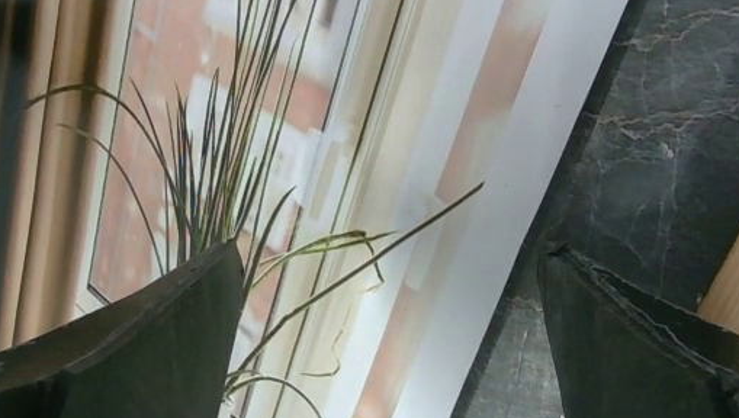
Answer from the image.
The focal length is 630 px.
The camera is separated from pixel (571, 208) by 0.149 m.
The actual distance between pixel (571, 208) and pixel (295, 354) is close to 0.106 m.
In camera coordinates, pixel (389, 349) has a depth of 0.187 m.
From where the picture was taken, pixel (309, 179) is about 0.194 m away.
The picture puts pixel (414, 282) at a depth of 0.178 m.
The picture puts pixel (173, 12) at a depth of 0.220 m.
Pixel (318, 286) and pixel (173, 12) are 0.109 m apart.
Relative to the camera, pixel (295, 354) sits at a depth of 0.209 m.
